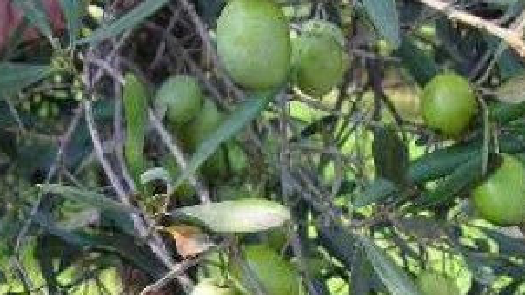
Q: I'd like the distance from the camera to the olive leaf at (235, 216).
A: In camera coordinates, the olive leaf at (235, 216) has a depth of 610 millimetres.
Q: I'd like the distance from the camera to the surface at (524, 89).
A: In camera coordinates, the surface at (524, 89) has a depth of 636 millimetres.
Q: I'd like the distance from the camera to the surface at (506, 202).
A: In camera coordinates, the surface at (506, 202) has a depth of 646 millimetres.
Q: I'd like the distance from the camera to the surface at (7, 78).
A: In camera coordinates, the surface at (7, 78) has a depth of 689 millimetres.
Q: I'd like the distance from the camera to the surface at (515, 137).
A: In camera coordinates, the surface at (515, 137) has a depth of 670 millimetres.
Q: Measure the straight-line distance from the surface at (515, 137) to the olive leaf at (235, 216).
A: From the surface at (515, 137) to the olive leaf at (235, 216) it is 113 millimetres.
